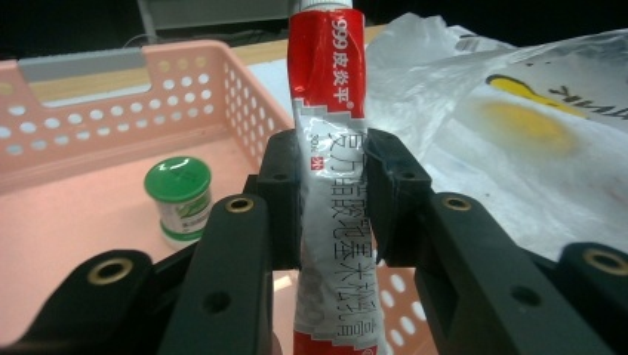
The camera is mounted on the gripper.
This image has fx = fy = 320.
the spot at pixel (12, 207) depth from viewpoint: 9 inches
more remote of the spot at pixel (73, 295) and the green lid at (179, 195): The green lid at (179, 195)
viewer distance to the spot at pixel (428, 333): 6 inches
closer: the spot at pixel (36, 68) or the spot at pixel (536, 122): The spot at pixel (36, 68)
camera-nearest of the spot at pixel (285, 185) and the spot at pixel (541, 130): The spot at pixel (285, 185)
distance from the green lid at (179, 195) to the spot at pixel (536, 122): 16 inches
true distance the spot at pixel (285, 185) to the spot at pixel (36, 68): 10 inches
